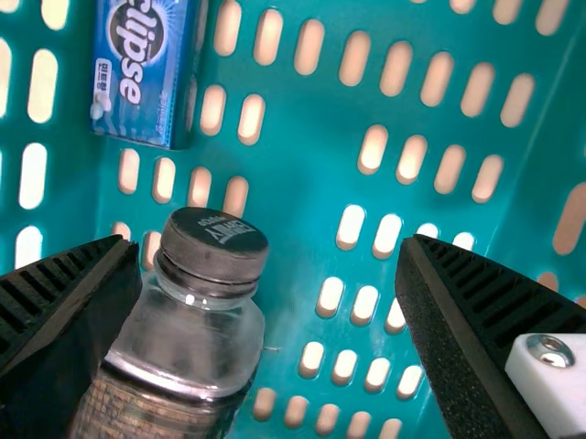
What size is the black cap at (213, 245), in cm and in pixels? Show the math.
Real span ≈ 3.8 cm
Opposite edges: (163, 231), (265, 261)
Span in pixels = √((265 - 163)² + (261 - 231)²) = 106 px
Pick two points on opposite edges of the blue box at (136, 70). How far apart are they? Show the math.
Real span ≈ 3.4 cm
Opposite edges: (95, 68), (180, 74)
Span in pixels = √((180 - 95)² + (74 - 68)²) = 85 px
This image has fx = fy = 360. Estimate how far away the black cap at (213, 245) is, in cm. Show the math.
Depth = focal length × real span / span in pixels = 360 × 3.8 / 106 = 12.9 cm
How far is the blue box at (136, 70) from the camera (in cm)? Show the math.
Depth = focal length × real span / span in pixels = 360 × 3.4 / 85 = 14.4 cm
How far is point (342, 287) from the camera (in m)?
0.177
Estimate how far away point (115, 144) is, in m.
0.166
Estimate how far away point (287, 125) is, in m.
0.160
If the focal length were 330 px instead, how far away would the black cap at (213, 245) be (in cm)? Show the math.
Depth = focal length × real span / span in pixels = 330 × 3.8 / 106 = 11.8 cm
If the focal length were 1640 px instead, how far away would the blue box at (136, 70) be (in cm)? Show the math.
Depth = focal length × real span / span in pixels = 1640 × 3.4 / 85 = 65.6 cm
